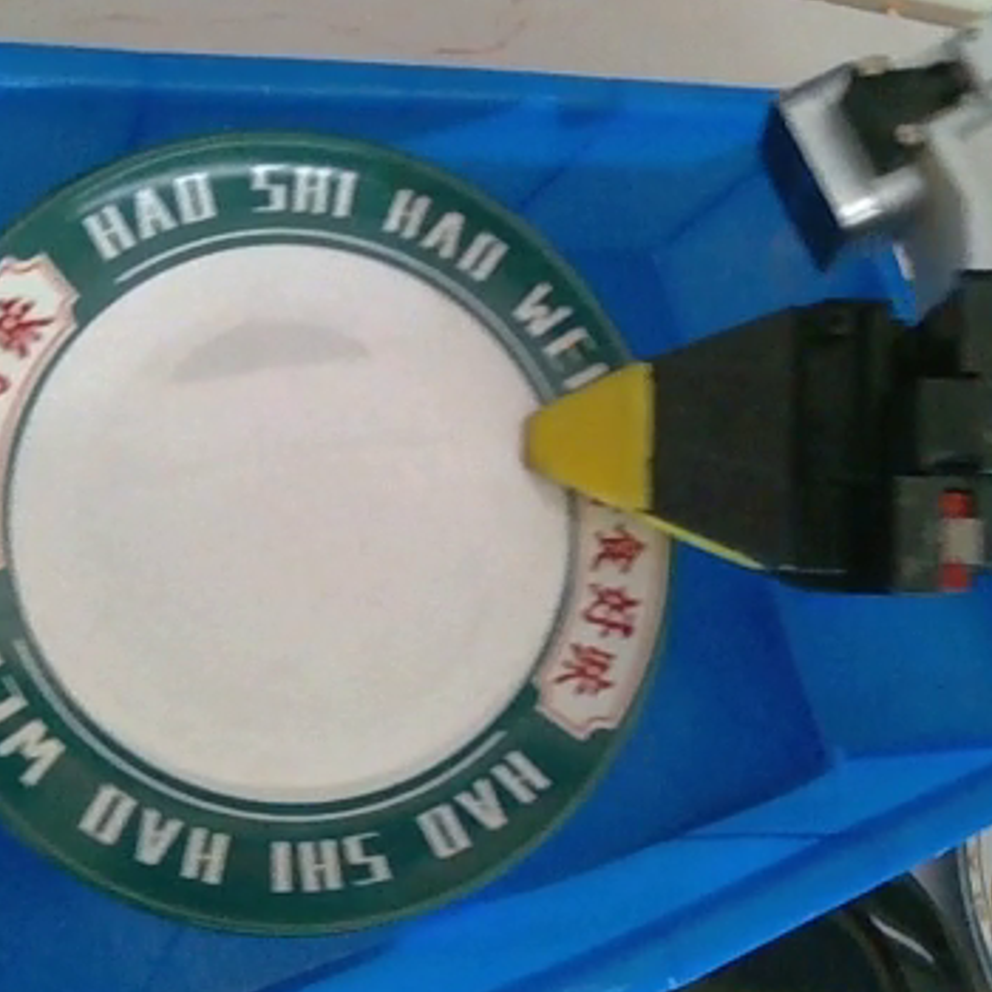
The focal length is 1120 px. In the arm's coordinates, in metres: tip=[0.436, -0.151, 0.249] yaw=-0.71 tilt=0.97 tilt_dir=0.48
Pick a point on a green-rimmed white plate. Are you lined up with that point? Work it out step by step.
Green-rimmed white plate: at (276, 596)
Where the gripper would land if it went straight down: (8, 913)
Offset right in the picture ≈ 0.040 m
Offset up in the picture ≈ 0.067 m
Picture right, in the arm's axes = (cos(yaw), sin(yaw)) = (cos(-0.71), sin(-0.71)) = (0.758, -0.652)
Picture up, in the arm's axes = (-sin(yaw), cos(yaw)) = (0.652, 0.758)
Move = offset right × picture right + offset up × picture up = 0.040 × (0.758, -0.652) + 0.067 × (0.652, 0.758) = (0.074, 0.025) m
Target = tip + move = (0.436, -0.151) + (0.074, 0.025) = (0.510, -0.126) m
Length of the move = √(0.074² + 0.025²) = 0.078 m
Lined up (within 0.02 m)? 0.078 ≥ 0.02, so no
